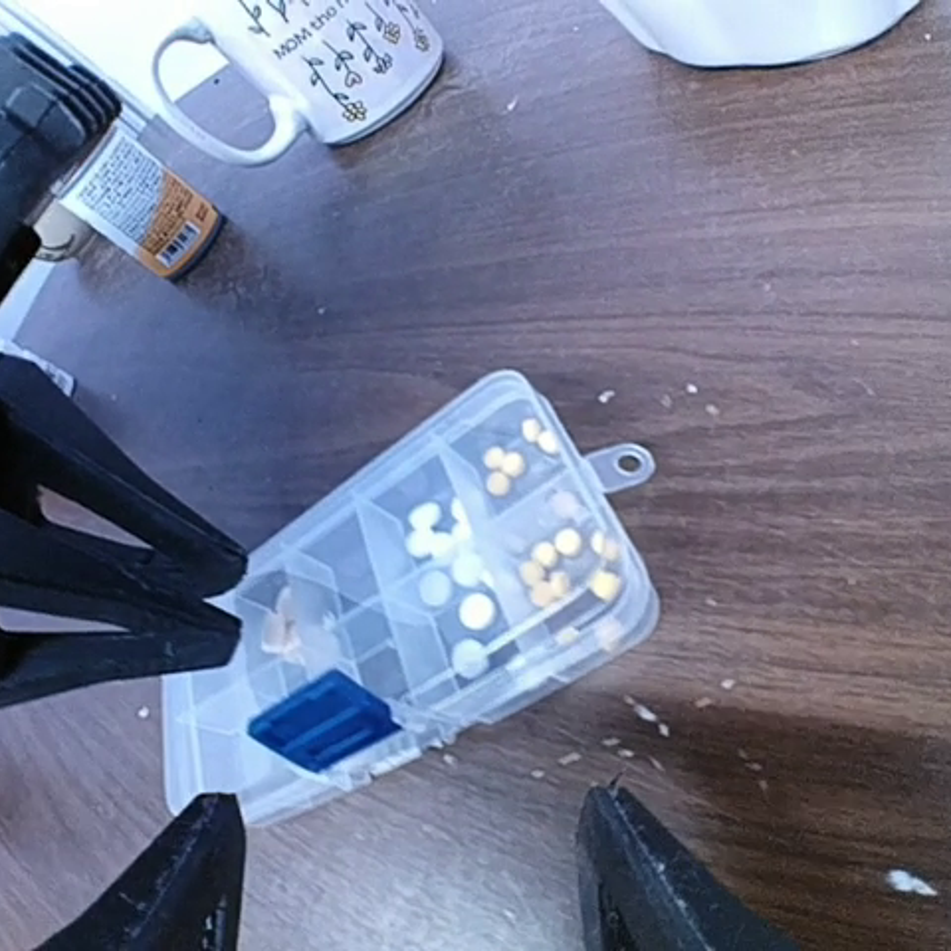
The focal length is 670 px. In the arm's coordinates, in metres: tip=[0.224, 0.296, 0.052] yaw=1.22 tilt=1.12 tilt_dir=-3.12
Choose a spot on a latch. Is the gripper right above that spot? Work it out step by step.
Latch: at (325, 720)
Going straight down, the gripper lands at: (538, 832)
Gap right in the picture ≈ -0.023 m
Gap up in the picture ≈ 0.021 m
Picture right, in the arm's axes = (cos(yaw), sin(yaw)) = (cos(1.22), sin(1.22)) = (0.344, 0.939)
Picture up, in the arm's axes = (-sin(yaw), cos(yaw)) = (-0.939, 0.344)
Move = gap right × picture right + gap up × picture up = -0.023 × (0.344, 0.939) + 0.021 × (-0.939, 0.344) = (-0.028, -0.014) m
Goal = tip + move = (0.224, 0.296) + (-0.028, -0.014) = (0.196, 0.282) m
Length of the move = √((-0.028)² + (-0.014)²) = 0.031 m
Lined up (within 0.02 m)? 0.031 ≥ 0.02, so no
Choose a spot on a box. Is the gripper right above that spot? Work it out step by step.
Box: at (409, 597)
Going straight down, the gripper lands at: (538, 832)
Gap right in the picture ≈ -0.021 m
Gap up in the picture ≈ 0.054 m
Picture right, in the arm's axes = (cos(yaw), sin(yaw)) = (cos(1.22), sin(1.22)) = (0.344, 0.939)
Picture up, in the arm's axes = (-sin(yaw), cos(yaw)) = (-0.939, 0.344)
Move = gap right × picture right + gap up × picture up = -0.021 × (0.344, 0.939) + 0.054 × (-0.939, 0.344) = (-0.058, -0.001) m
Goal = tip + move = (0.224, 0.296) + (-0.058, -0.001) = (0.166, 0.295) m
Length of the move = √((-0.058)² + (-0.001)²) = 0.058 m
Lined up (within 0.02 m)? 0.058 ≥ 0.02, so no
